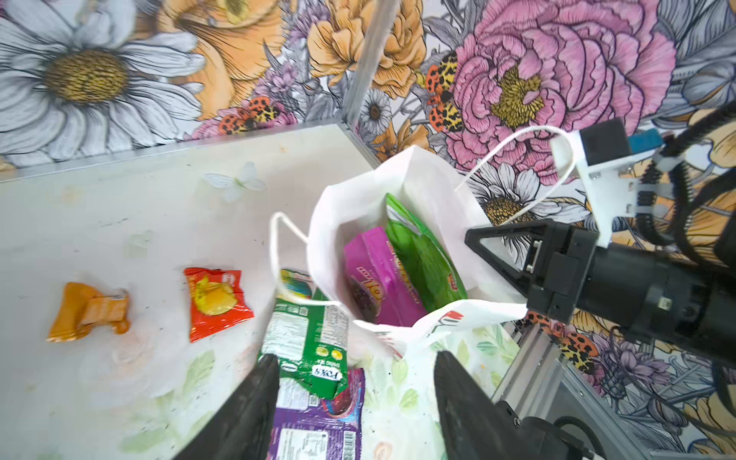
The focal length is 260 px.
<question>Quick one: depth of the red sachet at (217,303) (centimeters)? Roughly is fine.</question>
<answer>38 centimeters.</answer>
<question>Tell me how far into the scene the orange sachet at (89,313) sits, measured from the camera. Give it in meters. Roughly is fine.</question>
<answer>Maybe 0.33 meters.</answer>
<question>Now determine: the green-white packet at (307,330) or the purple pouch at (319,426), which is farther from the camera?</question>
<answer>The green-white packet is the farther one.</answer>
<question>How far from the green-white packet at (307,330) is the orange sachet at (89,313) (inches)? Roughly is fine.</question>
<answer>Approximately 11 inches.</answer>
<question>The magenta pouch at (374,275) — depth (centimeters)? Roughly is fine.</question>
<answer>Depth: 33 centimeters.</answer>
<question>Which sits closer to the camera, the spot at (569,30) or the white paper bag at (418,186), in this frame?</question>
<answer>Closer: the white paper bag at (418,186)</answer>
